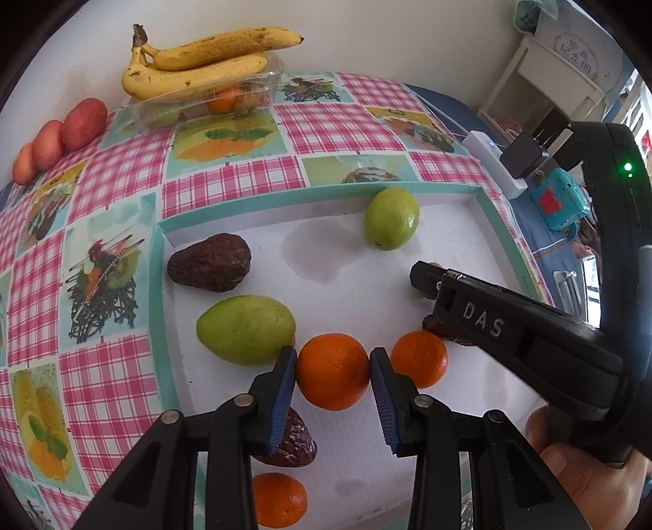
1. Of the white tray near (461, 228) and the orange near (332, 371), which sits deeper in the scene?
the white tray
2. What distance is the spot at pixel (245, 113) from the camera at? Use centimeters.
22.6cm
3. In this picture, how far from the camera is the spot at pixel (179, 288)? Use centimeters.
14.6cm
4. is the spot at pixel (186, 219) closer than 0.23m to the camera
yes
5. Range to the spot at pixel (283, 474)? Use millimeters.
109mm
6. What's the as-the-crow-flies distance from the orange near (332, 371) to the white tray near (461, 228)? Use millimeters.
197mm
